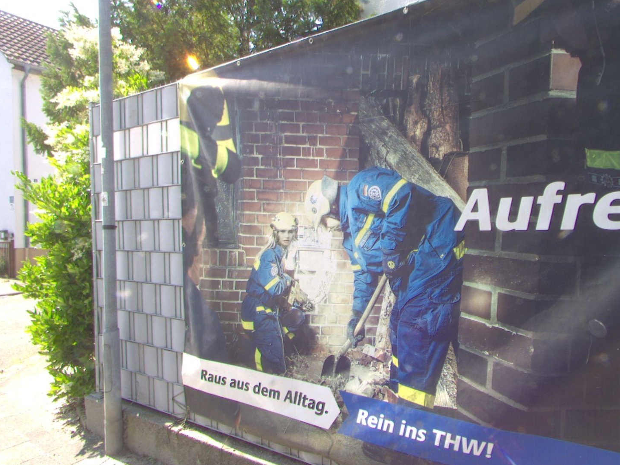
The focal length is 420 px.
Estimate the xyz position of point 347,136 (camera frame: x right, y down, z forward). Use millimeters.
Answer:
(176, -428, 1957)

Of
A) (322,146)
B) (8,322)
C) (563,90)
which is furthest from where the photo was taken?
(8,322)

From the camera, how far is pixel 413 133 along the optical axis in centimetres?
165

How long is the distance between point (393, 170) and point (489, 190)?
1.38 ft

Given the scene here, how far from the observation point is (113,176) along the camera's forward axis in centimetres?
292

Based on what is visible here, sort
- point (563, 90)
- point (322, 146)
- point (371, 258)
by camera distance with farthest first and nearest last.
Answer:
point (322, 146), point (371, 258), point (563, 90)

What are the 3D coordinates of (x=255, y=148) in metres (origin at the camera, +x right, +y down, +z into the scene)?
(-0.29, -0.43, 2.28)

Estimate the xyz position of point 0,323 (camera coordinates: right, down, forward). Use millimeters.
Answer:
(-5123, 1454, 7332)

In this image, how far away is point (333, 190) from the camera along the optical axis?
6.61ft

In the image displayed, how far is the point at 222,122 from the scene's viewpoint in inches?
94.5

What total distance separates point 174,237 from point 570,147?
219cm

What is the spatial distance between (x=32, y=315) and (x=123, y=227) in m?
6.42

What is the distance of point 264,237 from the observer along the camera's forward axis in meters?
2.24

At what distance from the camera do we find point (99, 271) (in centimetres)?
317

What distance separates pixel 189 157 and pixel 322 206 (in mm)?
992

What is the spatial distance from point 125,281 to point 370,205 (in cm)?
191

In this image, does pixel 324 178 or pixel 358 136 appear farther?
pixel 324 178

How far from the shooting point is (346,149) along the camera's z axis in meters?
1.94

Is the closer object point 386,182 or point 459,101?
point 459,101

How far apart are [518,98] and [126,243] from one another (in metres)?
2.59

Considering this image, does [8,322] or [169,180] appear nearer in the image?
[169,180]

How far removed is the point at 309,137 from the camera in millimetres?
2069

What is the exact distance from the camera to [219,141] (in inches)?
95.5
